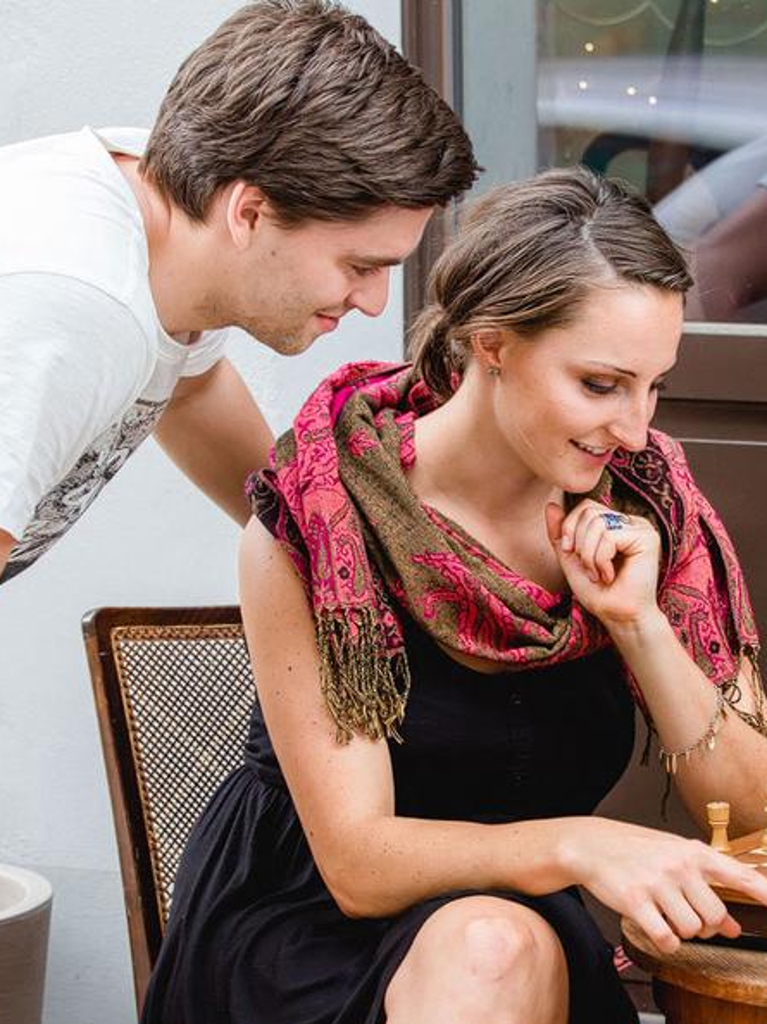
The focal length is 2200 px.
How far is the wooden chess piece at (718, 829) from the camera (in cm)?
277.3
